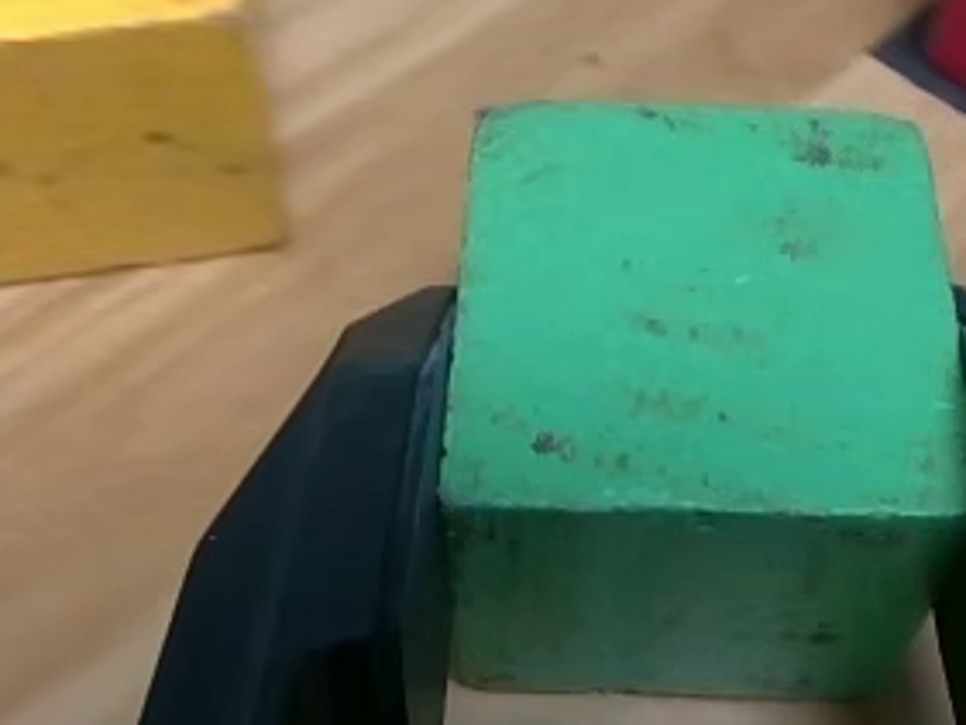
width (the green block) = 3.9 cm
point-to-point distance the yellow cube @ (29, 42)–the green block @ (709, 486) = 7.4 cm
